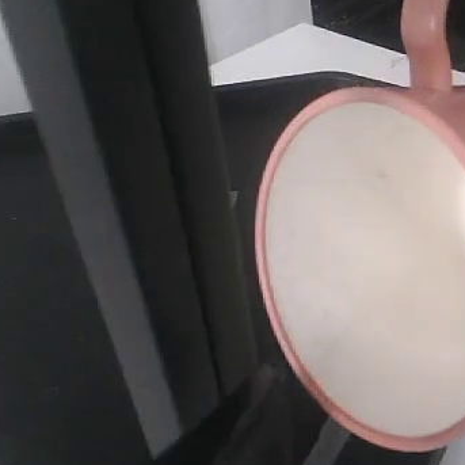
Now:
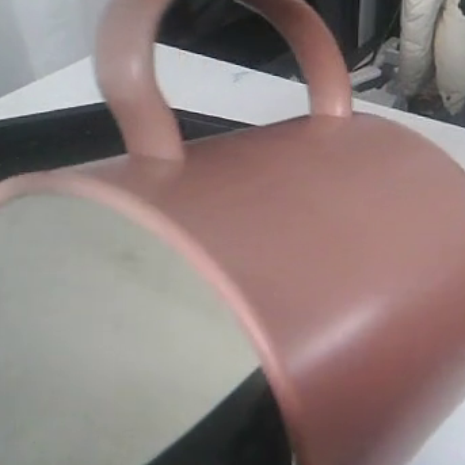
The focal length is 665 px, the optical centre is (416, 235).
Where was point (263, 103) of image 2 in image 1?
hidden
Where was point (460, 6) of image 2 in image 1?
out of view
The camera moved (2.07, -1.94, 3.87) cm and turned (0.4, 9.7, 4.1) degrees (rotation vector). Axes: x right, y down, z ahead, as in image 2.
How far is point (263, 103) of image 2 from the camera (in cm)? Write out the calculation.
Match in image 1: hidden, so can't triangulate
Estimated depth ≈ 67.0 cm
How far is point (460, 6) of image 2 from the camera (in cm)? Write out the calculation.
Match in image 1: out of view, so can't triangulate
Estimated depth ≈ 134.3 cm
